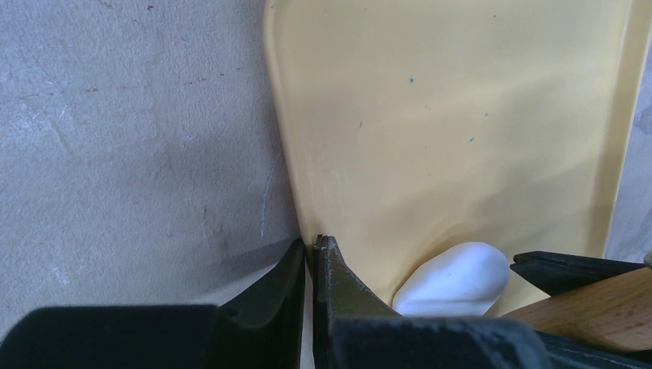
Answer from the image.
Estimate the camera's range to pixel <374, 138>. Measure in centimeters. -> around 14.9 centimeters
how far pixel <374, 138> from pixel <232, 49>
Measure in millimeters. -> around 67 millimeters
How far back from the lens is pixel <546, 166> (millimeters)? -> around 207 millimeters
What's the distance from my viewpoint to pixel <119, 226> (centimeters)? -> around 12.0 centimeters
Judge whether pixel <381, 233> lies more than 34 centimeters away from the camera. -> no
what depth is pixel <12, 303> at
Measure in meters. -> around 0.114 meters
